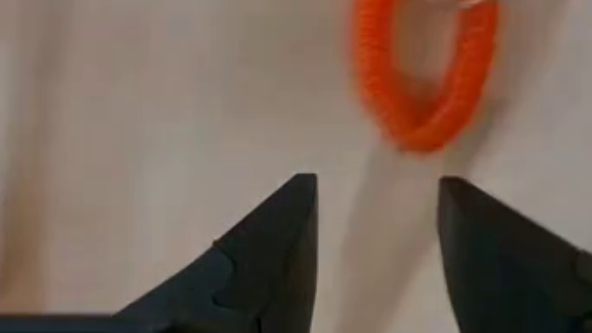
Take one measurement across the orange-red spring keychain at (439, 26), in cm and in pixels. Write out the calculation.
Physical size ≈ 3.6 cm
Endpoints: (354, 3), (494, 42)
Size in the image = sqrt((494 - 354)^2 + (42 - 3)^2) = 145 px
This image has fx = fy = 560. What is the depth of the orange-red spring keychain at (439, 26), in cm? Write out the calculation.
Distance from the camera = focal length * physical size / size in the image = 560 * 3.6 / 145 = 13.9 cm
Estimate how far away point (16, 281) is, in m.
0.16
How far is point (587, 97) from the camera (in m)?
0.15
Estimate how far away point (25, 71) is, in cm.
14.3
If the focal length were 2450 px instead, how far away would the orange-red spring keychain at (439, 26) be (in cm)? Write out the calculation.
Distance from the camera = focal length * physical size / size in the image = 2450 * 3.6 / 145 = 60.8 cm
